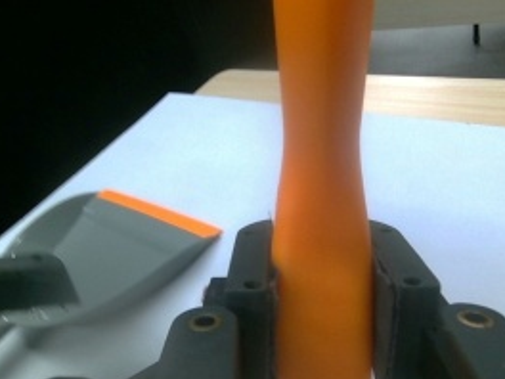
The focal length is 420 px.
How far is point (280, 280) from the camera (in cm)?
8.4
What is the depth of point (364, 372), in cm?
8.3
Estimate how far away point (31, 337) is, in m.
0.33
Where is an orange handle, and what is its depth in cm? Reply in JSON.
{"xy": [320, 244], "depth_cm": 8.2}
